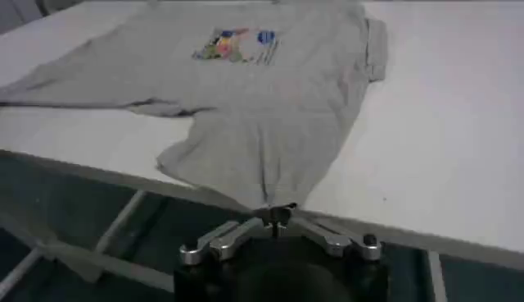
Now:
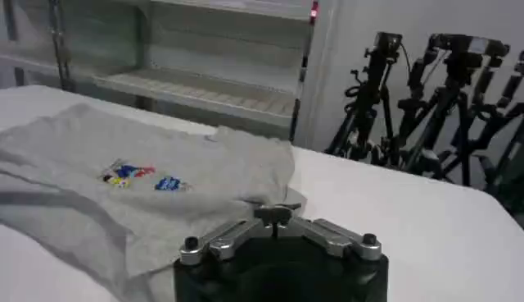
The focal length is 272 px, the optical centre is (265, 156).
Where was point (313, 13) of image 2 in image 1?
out of view
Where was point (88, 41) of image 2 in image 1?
out of view
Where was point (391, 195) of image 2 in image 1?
[455, 20]
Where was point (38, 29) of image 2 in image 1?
out of view
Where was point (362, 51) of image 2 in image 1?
out of view
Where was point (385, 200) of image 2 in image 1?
[449, 24]
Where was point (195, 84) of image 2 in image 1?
out of view
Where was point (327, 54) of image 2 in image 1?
out of view
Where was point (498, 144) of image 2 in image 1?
out of view
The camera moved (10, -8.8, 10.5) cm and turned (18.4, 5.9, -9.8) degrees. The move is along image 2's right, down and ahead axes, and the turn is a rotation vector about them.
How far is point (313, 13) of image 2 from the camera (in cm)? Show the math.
Same point in image 1: out of view, so can't triangulate
Depth by eye ≈ 76.0 cm
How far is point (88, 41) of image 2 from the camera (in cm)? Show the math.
Same point in image 1: out of view, so can't triangulate
Depth by eye ≈ 114.4 cm
